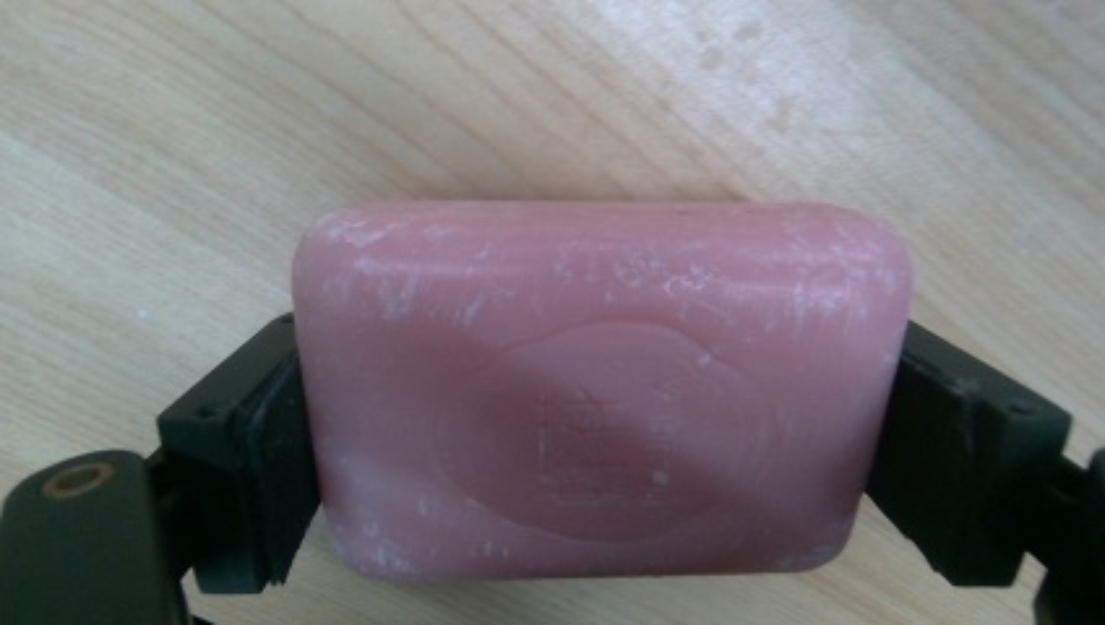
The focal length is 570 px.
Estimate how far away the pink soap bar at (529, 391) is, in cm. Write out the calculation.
Physical size ≈ 7.1 cm
Endpoints: (308, 391), (887, 391)
Size in the image = 887 - 308 = 579 px
Depth = focal length * physical size / size in the image = 570 * 7.1 / 579 = 7.0 cm
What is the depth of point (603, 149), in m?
0.095
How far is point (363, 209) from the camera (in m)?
0.065
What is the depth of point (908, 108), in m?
0.094
